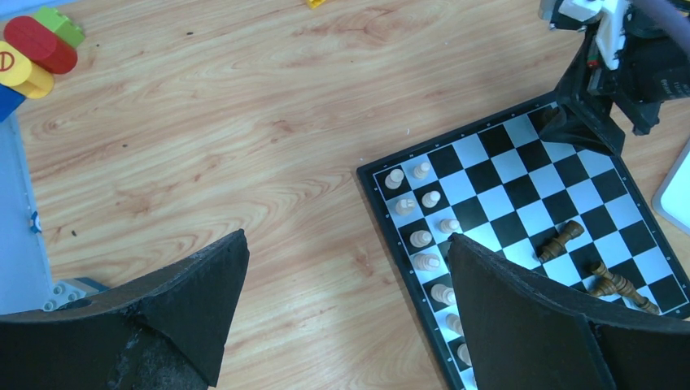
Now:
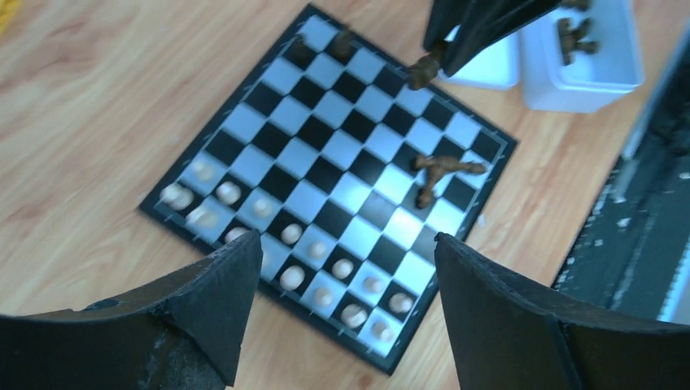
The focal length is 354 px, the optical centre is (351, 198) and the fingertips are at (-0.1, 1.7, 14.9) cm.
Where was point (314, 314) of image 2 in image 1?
[439, 330]
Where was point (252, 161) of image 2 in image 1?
[460, 184]
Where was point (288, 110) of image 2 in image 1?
[510, 160]
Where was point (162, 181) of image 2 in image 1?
[386, 158]
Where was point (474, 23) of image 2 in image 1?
out of view
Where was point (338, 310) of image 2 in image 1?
[457, 341]
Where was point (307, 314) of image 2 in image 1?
[432, 327]
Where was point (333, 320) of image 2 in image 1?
[449, 346]
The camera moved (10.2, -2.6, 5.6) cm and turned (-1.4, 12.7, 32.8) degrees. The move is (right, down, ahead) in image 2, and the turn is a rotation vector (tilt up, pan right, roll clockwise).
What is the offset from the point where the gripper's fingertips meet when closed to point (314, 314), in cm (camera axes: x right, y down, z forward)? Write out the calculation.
Same point in image 1: (439, 330)
Lens distortion: small
Corrected for the turn = (439, 330) rotated by (1.4, -12.7, -32.8) degrees = (414, 271)
Shift in x = 414 - 314 = 100 px
Pixels from centre = 414 - 351 = 63 px
Depth = (focal length * move right - pixels from centre * move ahead) / shift = (354 * 10.2 - 63 * 5.6) / 100 = (3610.8 - 352.8) / 100 = 3258 / 100 = 32.6 cm
Right of the camera = (x - centre x) * depth / focal length = (314 - 351) * 32.6 / 354 = -3.4 cm
Down from the camera = (y - centre y) * depth / focal length = (314 - 198) * 32.6 / 354 = 10.7 cm
Offset = (right, down, depth) - fingertips = (-3.4, 10.7, 32.6) - (-0.1, 1.7, 14.9) = (-3.3, 9.0, 17.7) cm
Between the fingers? no
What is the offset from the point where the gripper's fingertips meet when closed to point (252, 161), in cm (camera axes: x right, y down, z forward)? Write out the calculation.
Same point in image 1: (460, 184)
Lens distortion: small
Corrected for the turn = (460, 184) rotated by (1.4, -12.7, -32.8) degrees = (356, 143)
Shift in x = 356 - 252 = 104 px
Pixels from centre = 356 - 351 = 5 px
Depth = (focal length * move right - pixels from centre * move ahead) / shift = (354 * 10.2 - 5 * 5.6) / 104 = (3610.8 - 28) / 104 = 3582.8 / 104 = 34.5 cm
Right of the camera = (x - centre x) * depth / focal length = (252 - 351) * 34.5 / 354 = -9.6 cm
Down from the camera = (y - centre y) * depth / focal length = (161 - 198) * 34.5 / 354 = -3.6 cm
Offset = (right, down, depth) - fingertips = (-9.6, -3.6, 34.5) - (-0.1, 1.7, 14.9) = (-9.5, -5.3, 19.6) cm
Between the fingers? no
